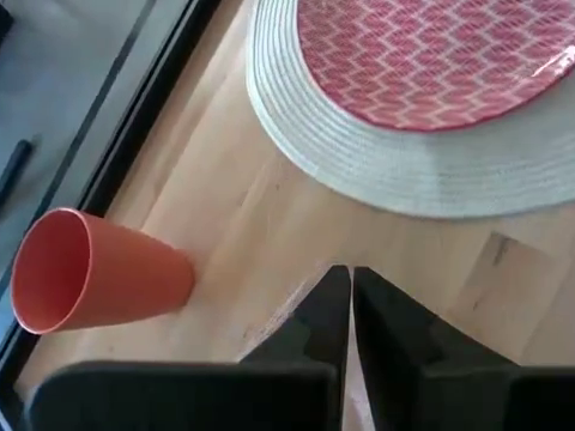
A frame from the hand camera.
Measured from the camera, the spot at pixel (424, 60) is 10.6 inches away.
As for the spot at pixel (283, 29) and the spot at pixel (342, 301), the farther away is the spot at pixel (283, 29).
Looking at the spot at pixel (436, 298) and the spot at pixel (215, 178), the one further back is the spot at pixel (215, 178).
